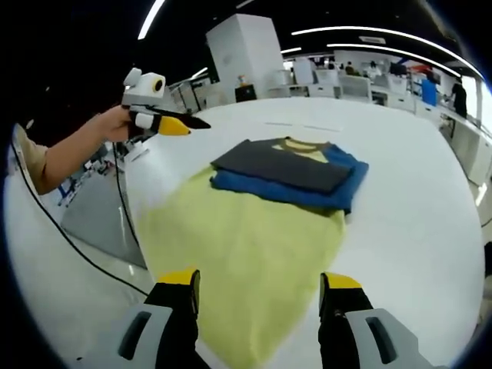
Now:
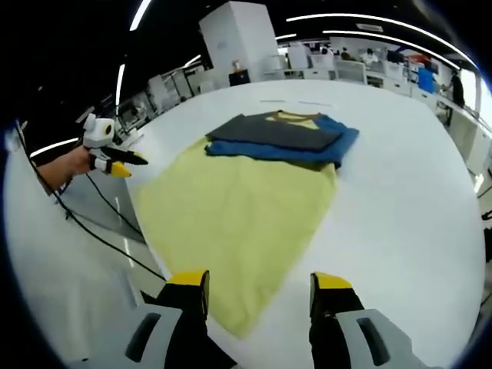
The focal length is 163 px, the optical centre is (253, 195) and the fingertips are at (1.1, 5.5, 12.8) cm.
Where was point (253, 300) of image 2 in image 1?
[260, 344]
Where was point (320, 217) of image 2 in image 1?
[328, 265]
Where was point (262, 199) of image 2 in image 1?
[269, 248]
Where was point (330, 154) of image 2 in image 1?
[340, 198]
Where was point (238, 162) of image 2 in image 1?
[244, 201]
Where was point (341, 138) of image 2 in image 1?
[351, 176]
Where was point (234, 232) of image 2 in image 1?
[240, 281]
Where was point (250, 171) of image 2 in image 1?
[257, 212]
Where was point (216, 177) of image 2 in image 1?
[222, 217]
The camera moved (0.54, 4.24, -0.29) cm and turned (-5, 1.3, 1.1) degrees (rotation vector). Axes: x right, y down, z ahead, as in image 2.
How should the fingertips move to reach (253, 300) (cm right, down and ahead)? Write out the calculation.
Match in image 1: (260, 344)
Lens distortion: too large to triangulate
Depth ≈ 11.9 cm
Right of the camera ≈ 0.0 cm
Down from the camera ≈ 8.9 cm
From the fingertips = (right, down, depth) − fingertips = (0.0, 8.9, 11.9) − (1.1, 5.5, 12.8) = (-1.1, 3.4, -0.9) cm
Between the fingers? no
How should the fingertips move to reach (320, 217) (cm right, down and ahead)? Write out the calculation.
Match in image 1: (328, 265)
Lens distortion: too large to triangulate
Depth ≈ 16.1 cm
Right of the camera ≈ 7.2 cm
Down from the camera ≈ 2.2 cm
From the fingertips = (right, down, depth) − fingertips = (7.2, 2.2, 16.1) − (1.1, 5.5, 12.8) = (6.1, -3.3, 3.3) cm
Between the fingers? no
